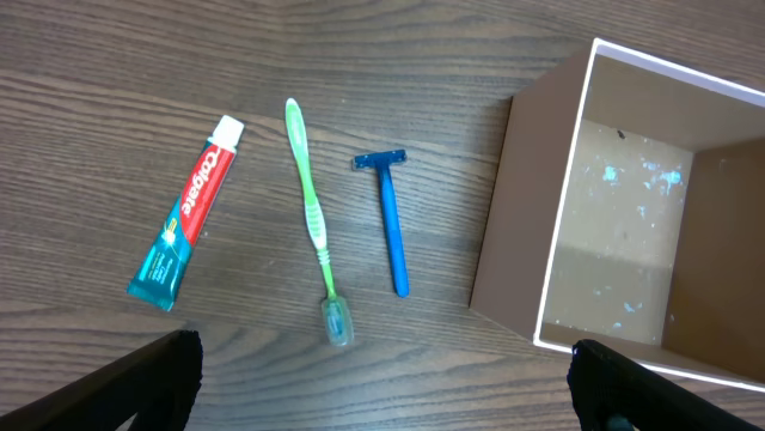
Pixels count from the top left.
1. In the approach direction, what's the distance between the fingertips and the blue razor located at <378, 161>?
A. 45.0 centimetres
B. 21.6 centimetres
B. 21.6 centimetres
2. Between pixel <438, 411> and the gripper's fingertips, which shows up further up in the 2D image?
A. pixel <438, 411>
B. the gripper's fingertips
B. the gripper's fingertips
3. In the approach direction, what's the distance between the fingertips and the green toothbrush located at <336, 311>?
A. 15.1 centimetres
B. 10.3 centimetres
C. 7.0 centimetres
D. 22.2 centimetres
A. 15.1 centimetres
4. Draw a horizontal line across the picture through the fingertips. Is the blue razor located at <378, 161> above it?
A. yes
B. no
A. yes
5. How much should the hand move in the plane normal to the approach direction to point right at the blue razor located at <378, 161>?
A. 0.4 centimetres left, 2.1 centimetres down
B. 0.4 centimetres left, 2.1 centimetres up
A. 0.4 centimetres left, 2.1 centimetres down
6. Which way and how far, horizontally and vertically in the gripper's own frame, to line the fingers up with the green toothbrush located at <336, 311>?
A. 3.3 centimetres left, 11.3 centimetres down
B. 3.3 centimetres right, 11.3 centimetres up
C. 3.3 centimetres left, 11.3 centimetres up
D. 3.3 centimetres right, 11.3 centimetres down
A. 3.3 centimetres left, 11.3 centimetres down
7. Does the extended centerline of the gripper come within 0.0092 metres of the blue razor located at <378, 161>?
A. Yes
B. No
B. No
